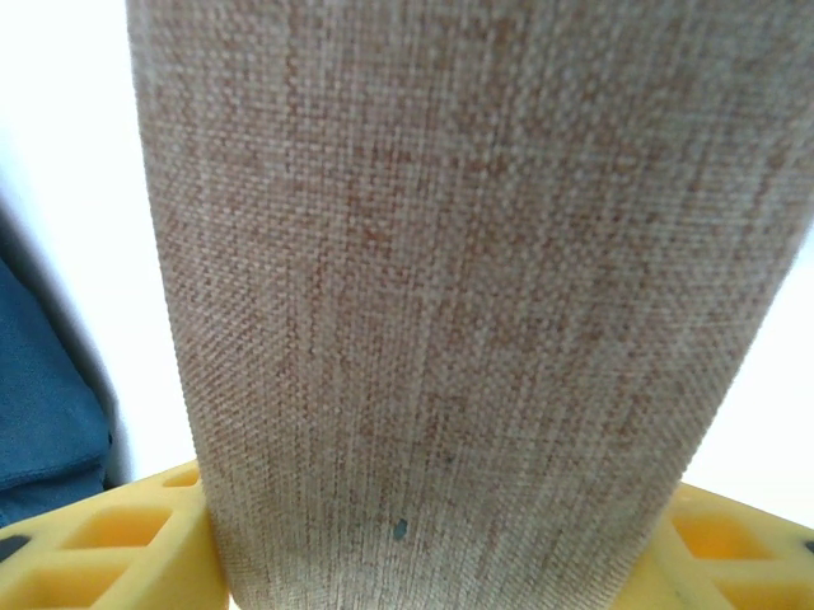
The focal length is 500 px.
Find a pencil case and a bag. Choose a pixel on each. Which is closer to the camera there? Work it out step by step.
Pencil case: pixel (471, 254), depth: about 4.8 cm
Bag: pixel (38, 407), depth: about 20.4 cm
Comparison: 4.8 < 20.4
Closer to the camera: pencil case
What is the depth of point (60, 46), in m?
0.162
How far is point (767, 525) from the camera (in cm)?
6.7
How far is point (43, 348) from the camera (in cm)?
21.0
